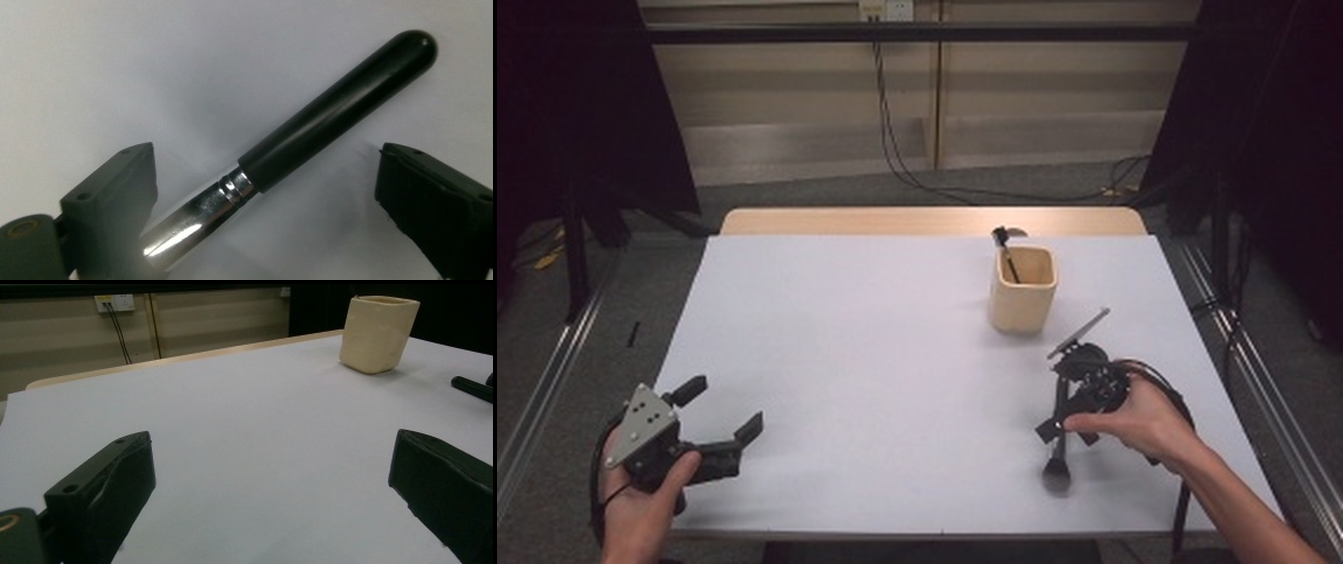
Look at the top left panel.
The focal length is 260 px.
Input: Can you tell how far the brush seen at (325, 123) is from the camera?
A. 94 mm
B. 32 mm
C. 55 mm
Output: A.
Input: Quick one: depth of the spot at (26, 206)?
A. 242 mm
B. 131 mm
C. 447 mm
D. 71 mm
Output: B.
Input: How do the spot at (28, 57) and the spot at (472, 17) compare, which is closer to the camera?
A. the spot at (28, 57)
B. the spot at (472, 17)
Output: B.
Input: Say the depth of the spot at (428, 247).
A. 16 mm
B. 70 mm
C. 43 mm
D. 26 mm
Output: B.
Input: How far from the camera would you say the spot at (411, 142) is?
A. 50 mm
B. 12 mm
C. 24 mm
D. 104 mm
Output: D.
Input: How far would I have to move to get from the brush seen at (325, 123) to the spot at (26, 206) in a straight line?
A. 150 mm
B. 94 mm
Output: A.
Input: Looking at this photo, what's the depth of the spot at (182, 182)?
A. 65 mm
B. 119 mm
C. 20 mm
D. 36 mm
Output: B.
